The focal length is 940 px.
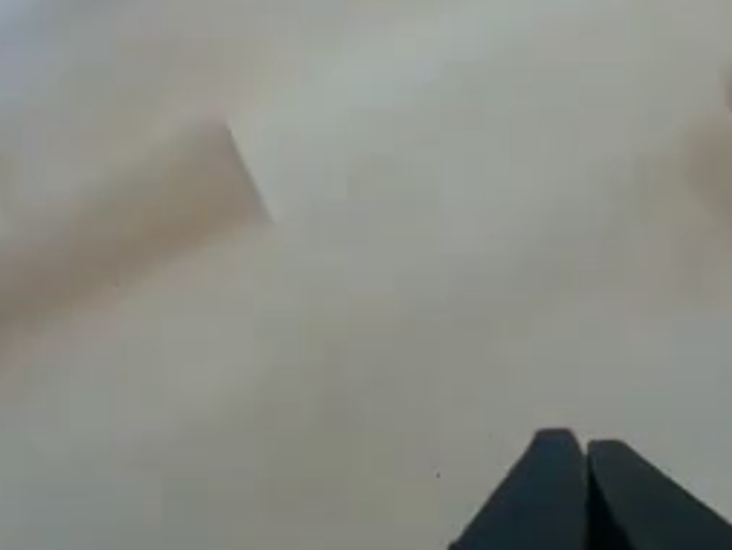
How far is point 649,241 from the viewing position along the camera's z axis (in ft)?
0.595

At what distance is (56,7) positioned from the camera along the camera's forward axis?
22.8 cm

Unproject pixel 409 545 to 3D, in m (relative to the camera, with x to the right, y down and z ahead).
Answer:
(0.009, 0.051, 0.176)

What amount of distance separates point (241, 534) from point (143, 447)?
0.027m

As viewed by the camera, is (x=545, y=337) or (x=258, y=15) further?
(x=258, y=15)

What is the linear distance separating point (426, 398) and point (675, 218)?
2.40 inches

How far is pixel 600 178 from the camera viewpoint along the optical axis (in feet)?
0.614

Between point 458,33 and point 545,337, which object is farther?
point 458,33

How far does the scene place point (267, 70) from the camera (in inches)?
8.31

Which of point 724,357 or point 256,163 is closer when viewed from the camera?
point 724,357

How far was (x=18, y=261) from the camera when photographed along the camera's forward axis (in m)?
0.212

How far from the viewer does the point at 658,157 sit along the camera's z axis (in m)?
0.186

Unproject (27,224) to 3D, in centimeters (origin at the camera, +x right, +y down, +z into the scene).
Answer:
(-7.2, -1.1, 21.4)

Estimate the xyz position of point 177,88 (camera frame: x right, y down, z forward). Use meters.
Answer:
(-0.040, -0.041, 0.215)

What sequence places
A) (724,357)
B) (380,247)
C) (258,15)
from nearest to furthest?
(724,357) → (380,247) → (258,15)

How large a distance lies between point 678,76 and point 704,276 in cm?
4.3

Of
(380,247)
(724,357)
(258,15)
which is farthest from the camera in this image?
(258,15)

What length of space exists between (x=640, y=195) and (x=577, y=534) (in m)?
0.119

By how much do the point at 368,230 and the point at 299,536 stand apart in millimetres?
63

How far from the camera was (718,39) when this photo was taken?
190 millimetres

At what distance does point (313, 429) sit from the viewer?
0.612ft

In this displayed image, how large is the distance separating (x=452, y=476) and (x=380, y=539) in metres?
0.018

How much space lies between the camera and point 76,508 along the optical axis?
19.3cm
